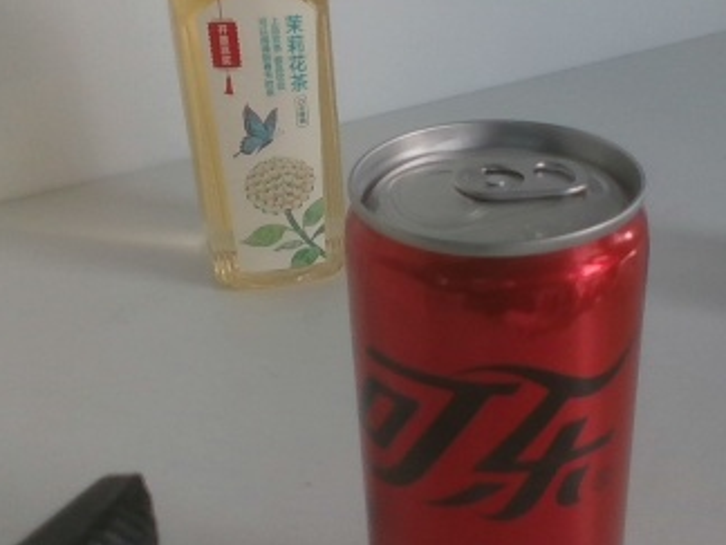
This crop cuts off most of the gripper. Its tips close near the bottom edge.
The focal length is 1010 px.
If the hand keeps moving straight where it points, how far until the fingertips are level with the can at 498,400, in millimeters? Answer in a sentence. Moving straight along its axis, the tool tip reaches the level of the can at 498,400 after 55 mm.
